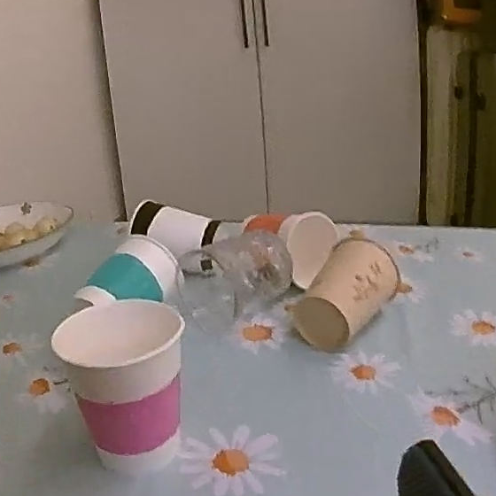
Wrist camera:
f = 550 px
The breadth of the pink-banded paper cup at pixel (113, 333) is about 6 cm.
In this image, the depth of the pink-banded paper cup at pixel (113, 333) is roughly 33 cm.
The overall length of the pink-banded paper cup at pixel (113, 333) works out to 11 cm.
